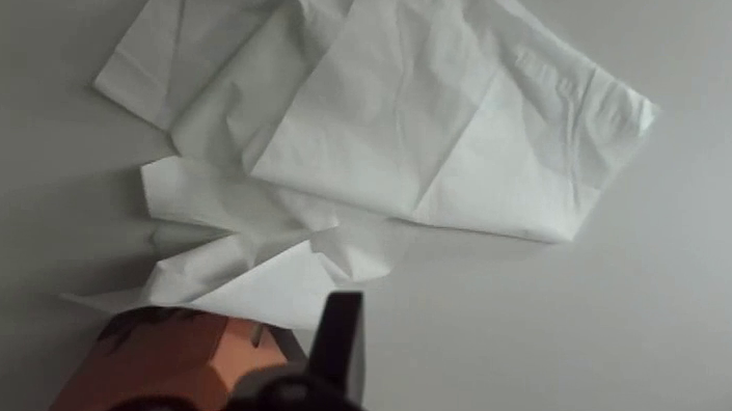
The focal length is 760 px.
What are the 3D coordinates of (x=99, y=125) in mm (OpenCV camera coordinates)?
(-172, -52, 514)

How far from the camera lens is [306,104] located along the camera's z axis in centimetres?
47.5

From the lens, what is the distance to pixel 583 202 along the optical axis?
0.510 meters

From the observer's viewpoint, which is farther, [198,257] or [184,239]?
[184,239]

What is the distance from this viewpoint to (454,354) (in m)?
0.567

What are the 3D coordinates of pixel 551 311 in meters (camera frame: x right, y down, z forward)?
(0.137, 0.078, 0.547)

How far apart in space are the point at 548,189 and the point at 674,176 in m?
0.086

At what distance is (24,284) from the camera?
22.38 inches

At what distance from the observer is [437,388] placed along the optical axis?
1.907 feet

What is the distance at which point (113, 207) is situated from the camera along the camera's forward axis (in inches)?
21.14

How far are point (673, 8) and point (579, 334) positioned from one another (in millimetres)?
239

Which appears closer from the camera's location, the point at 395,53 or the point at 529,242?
the point at 395,53

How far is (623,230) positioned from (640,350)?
0.338 ft

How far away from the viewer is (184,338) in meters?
0.477

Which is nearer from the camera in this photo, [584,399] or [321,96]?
[321,96]

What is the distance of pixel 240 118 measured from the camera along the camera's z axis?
0.489 m

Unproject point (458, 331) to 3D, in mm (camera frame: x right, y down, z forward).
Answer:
(69, 94, 559)

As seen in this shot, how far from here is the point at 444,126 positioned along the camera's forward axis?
0.483 meters

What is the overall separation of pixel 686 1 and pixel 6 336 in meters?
0.530

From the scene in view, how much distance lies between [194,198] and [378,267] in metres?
0.132

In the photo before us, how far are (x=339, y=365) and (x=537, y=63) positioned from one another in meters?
0.384
